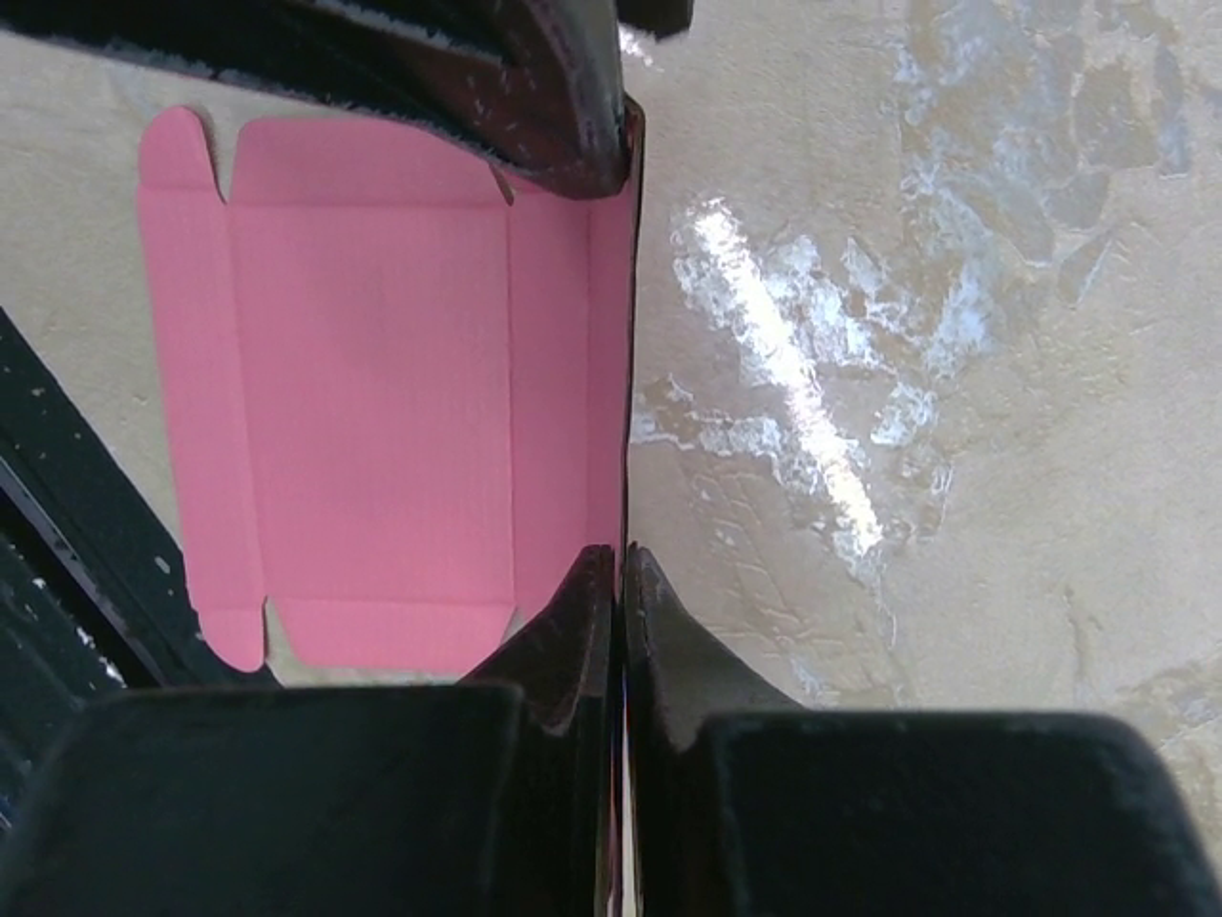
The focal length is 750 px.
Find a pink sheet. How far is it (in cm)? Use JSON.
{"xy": [392, 348], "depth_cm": 21.4}
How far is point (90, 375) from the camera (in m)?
0.217
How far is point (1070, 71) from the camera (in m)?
0.199
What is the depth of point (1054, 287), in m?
0.213
